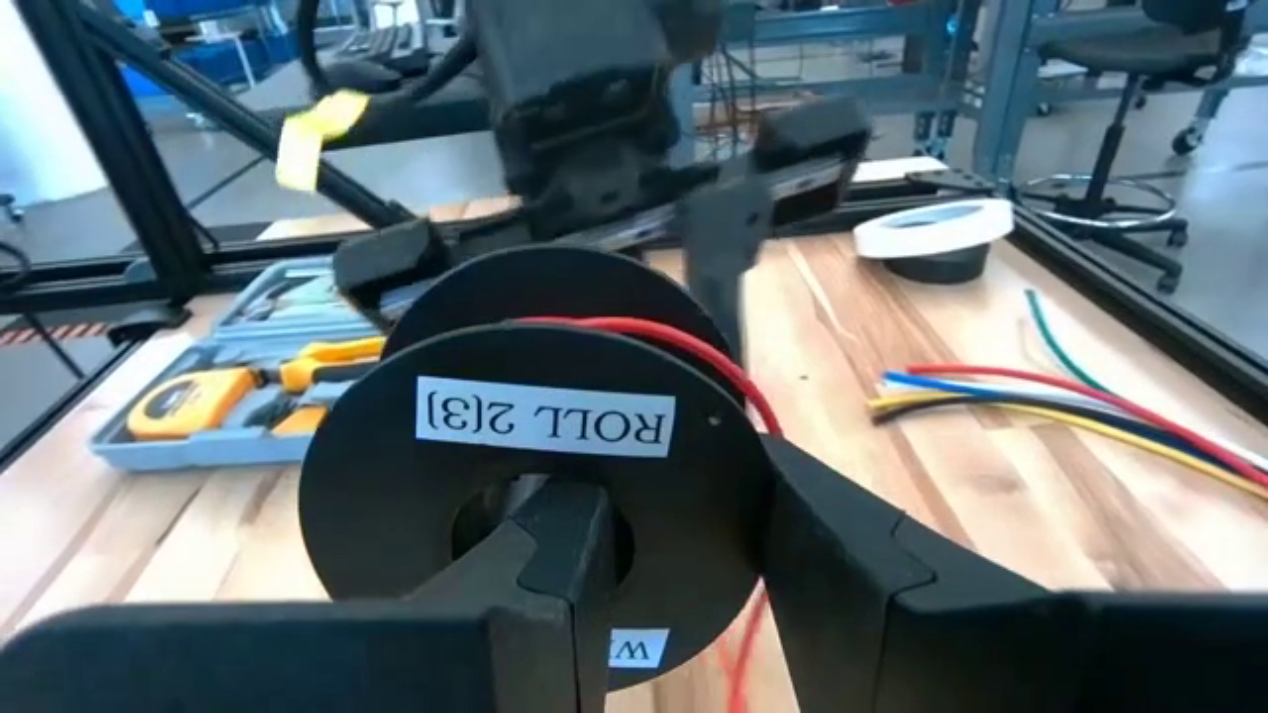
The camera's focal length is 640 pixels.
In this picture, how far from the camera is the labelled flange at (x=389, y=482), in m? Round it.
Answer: 0.09 metres
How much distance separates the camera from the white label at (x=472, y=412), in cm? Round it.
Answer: 9 centimetres
